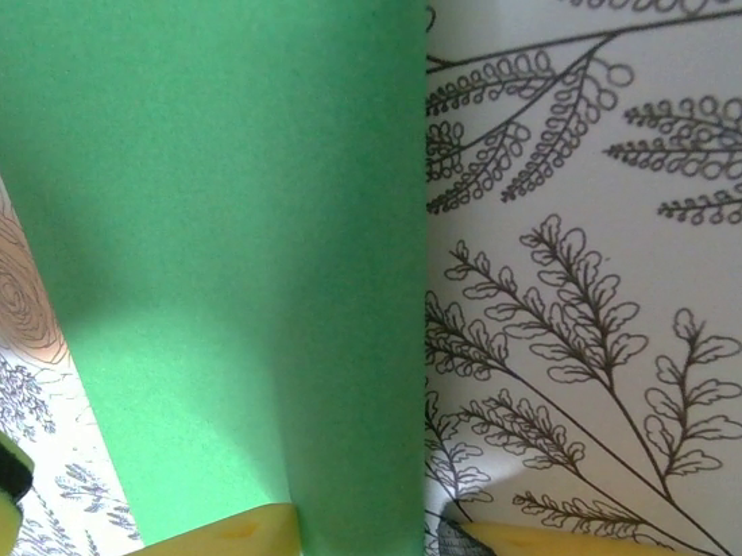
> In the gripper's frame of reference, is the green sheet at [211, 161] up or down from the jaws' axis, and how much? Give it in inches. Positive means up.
+2.4
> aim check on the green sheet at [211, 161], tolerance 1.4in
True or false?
false
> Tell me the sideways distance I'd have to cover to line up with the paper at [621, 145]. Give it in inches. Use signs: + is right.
+0.9
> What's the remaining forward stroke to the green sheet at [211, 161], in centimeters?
0.9
